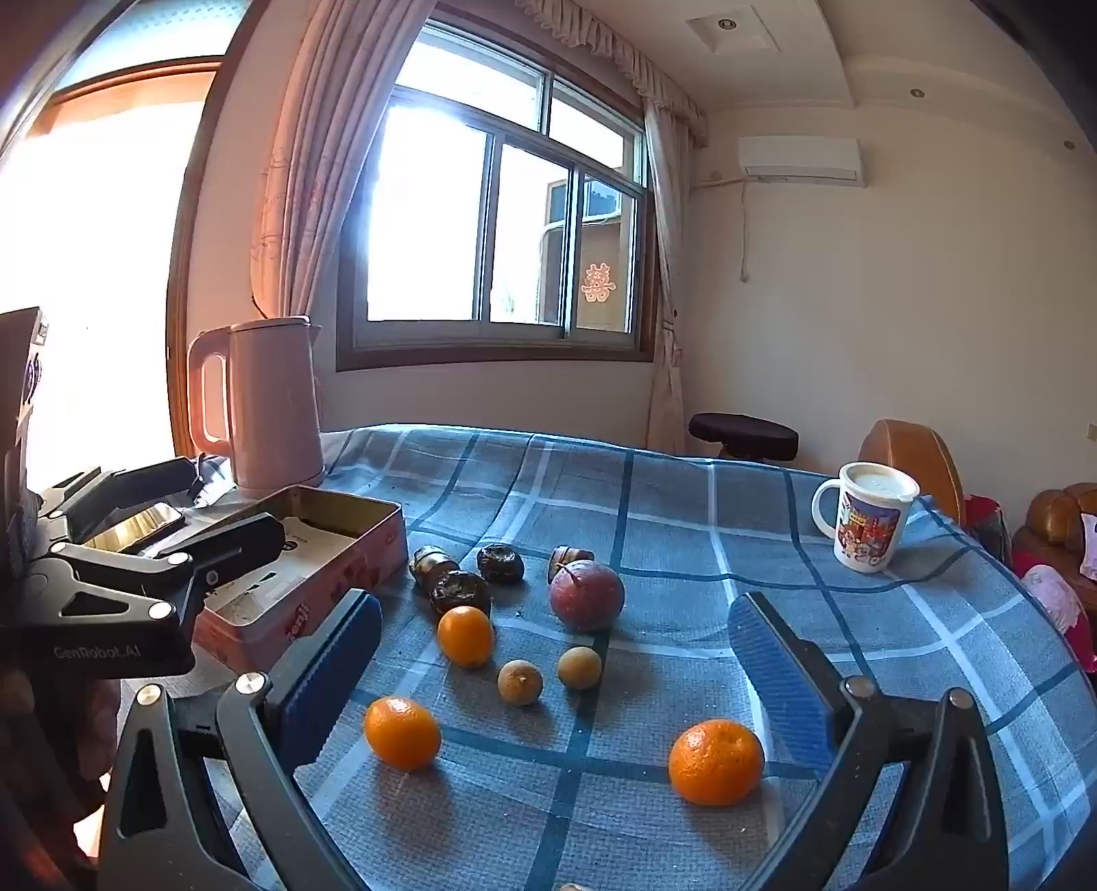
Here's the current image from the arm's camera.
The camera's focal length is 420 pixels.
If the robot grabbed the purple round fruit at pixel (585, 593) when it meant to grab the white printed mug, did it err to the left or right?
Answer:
left
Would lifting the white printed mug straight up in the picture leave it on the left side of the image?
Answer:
no
